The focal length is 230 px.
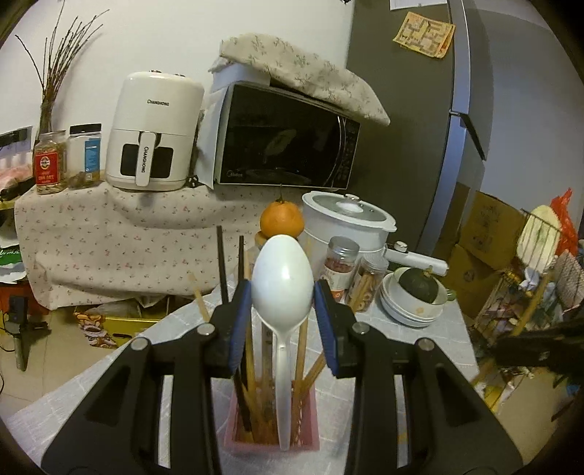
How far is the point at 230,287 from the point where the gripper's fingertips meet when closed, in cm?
34.7

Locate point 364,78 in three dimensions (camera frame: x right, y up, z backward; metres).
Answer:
(0.369, 0.679, -0.783)

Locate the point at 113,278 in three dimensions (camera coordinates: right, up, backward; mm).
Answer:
(-420, -120, -432)

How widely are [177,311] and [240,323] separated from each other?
0.328 meters

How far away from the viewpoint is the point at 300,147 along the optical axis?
57.7cm

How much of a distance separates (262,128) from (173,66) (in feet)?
1.461

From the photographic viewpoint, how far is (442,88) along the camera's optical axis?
517mm

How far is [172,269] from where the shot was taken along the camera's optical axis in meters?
0.530

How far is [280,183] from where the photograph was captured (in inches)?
23.40

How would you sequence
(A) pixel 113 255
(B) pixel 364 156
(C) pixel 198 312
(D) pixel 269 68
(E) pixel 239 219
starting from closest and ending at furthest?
(C) pixel 198 312, (D) pixel 269 68, (A) pixel 113 255, (E) pixel 239 219, (B) pixel 364 156

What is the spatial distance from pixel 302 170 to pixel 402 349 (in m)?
0.589

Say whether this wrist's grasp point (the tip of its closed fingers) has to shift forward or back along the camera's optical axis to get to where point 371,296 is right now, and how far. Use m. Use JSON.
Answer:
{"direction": "forward", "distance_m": 0.300}

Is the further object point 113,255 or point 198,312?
point 113,255

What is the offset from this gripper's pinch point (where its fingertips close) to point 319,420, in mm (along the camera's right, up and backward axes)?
(50, -214, -81)

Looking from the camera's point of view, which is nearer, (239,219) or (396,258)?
(396,258)

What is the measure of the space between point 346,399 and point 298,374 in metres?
0.161

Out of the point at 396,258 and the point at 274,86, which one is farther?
the point at 396,258

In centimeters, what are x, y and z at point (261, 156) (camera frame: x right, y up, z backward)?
(-5.1, 18.3, -53.0)

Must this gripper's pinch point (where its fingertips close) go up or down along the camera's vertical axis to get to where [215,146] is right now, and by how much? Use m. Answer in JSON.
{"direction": "up", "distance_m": 0.230}

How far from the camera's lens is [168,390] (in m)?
0.202

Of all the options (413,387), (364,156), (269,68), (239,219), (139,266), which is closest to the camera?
(413,387)

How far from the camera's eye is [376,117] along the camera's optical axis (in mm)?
617

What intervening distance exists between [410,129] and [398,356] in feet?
2.816

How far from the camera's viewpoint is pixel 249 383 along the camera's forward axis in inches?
6.53

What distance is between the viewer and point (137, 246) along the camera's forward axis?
1.555 ft

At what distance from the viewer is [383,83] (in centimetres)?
71.5

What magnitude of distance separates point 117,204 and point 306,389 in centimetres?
52.0
